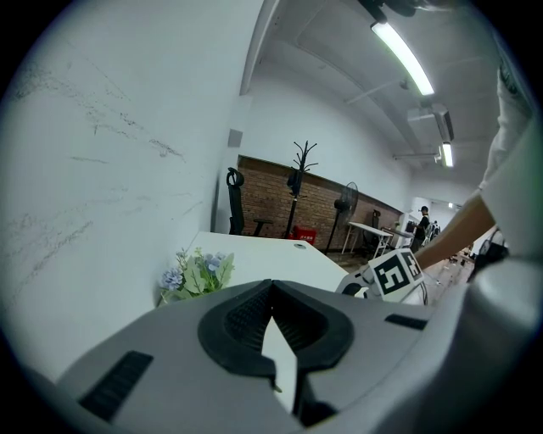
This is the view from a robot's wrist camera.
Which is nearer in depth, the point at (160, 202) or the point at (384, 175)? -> the point at (160, 202)
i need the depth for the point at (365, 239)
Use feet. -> 7.9ft
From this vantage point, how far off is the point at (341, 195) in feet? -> 7.8ft
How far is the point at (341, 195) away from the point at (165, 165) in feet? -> 8.9ft
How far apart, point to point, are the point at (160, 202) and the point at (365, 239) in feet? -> 10.4ft
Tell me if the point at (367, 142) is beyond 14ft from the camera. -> no
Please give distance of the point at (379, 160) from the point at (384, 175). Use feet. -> 1.5ft
